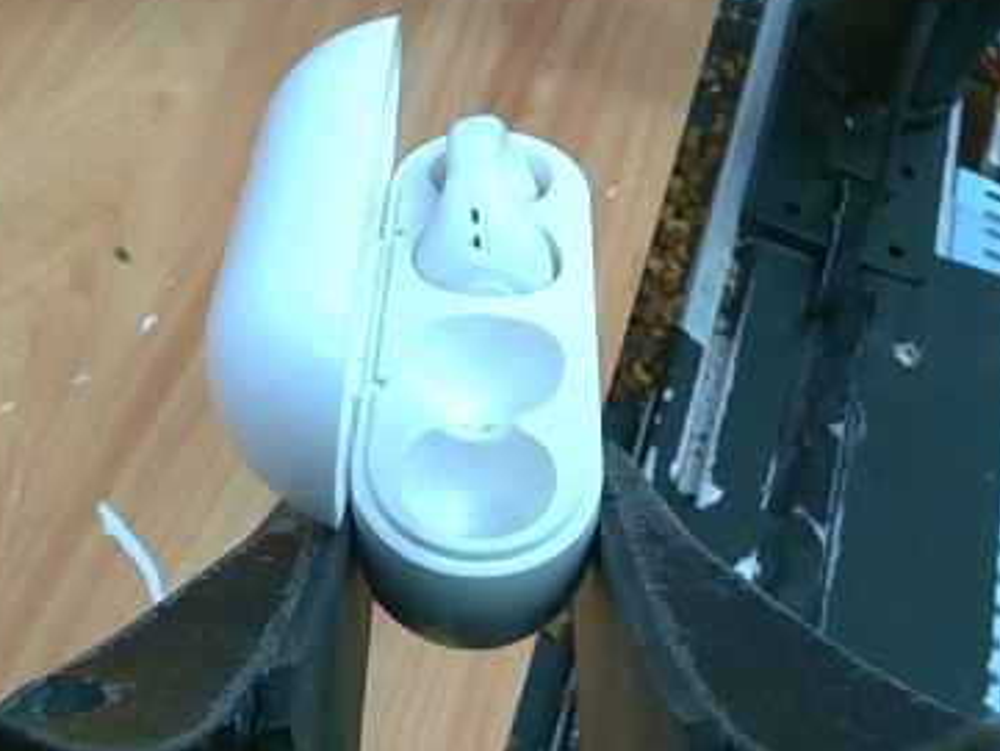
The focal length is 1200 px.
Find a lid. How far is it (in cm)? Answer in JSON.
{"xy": [300, 256], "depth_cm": 10.5}
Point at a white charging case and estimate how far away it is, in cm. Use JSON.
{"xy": [405, 394], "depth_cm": 11.7}
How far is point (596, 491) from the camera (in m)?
0.113
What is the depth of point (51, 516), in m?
0.318
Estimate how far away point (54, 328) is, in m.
0.346
